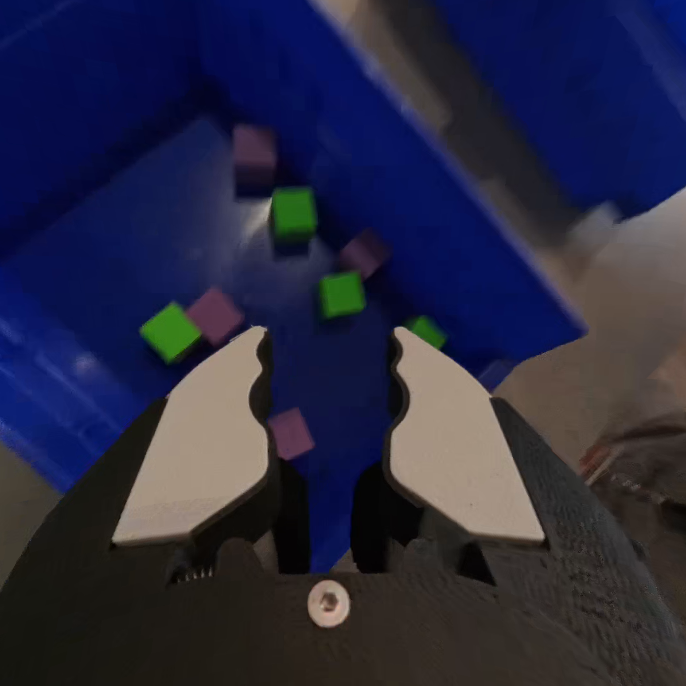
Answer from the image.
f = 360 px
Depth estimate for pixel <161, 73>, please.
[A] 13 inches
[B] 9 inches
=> [B]
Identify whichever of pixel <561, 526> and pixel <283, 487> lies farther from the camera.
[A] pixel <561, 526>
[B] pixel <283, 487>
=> [B]
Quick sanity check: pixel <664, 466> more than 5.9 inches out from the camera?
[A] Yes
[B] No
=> [A]
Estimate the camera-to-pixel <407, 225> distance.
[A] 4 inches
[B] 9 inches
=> [B]
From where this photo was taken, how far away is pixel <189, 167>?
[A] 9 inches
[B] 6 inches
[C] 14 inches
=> [A]
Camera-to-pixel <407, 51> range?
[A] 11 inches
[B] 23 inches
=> [A]
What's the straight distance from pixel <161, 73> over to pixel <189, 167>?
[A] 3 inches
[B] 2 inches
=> [B]
